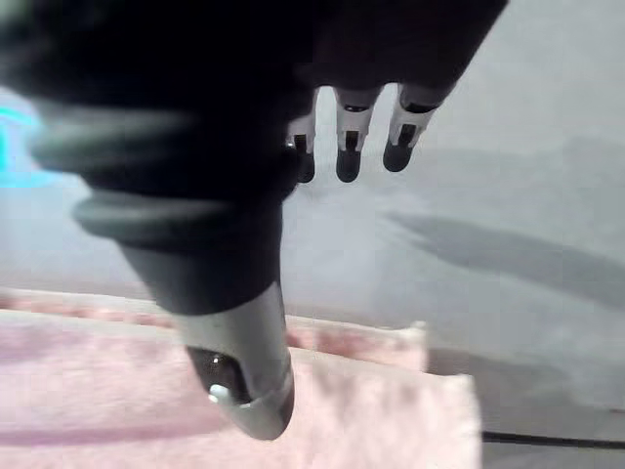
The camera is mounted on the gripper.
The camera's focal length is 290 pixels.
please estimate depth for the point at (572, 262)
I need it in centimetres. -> 25.1 centimetres
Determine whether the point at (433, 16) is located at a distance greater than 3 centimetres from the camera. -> yep
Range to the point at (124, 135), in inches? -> 1.7 inches
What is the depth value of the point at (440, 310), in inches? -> 9.7 inches
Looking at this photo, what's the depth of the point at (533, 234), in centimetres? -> 23.7 centimetres
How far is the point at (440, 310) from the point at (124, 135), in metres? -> 0.256 metres
